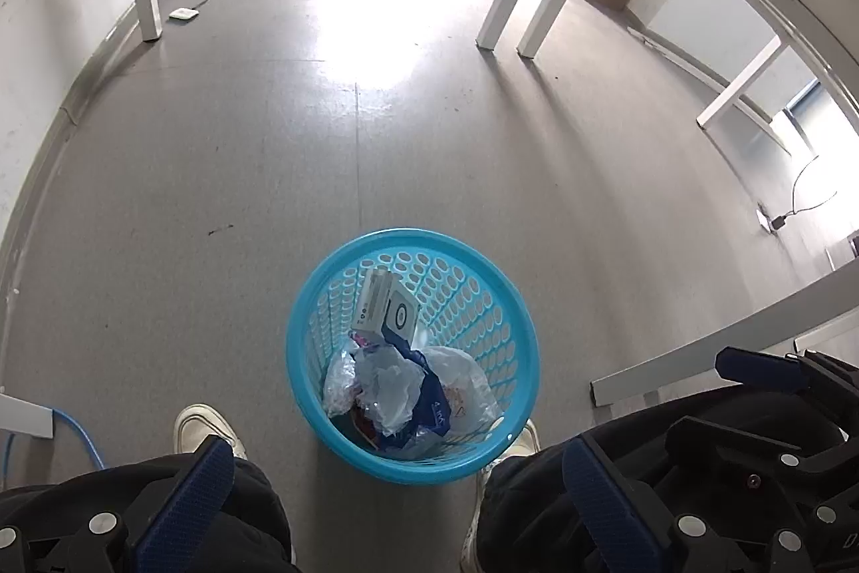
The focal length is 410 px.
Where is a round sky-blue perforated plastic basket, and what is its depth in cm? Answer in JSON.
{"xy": [471, 306], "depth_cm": 51.5}
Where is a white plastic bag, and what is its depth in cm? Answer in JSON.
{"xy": [475, 405], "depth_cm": 44.8}
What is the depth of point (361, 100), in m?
0.853
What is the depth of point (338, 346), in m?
0.603
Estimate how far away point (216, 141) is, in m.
0.735
